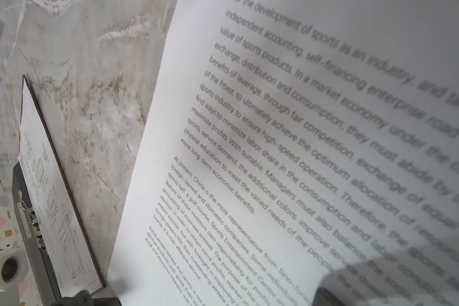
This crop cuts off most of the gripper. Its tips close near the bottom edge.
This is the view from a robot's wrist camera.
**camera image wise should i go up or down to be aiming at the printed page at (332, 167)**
up

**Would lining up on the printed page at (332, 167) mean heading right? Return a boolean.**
true

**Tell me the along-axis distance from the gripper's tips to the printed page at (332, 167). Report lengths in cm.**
1.3 cm

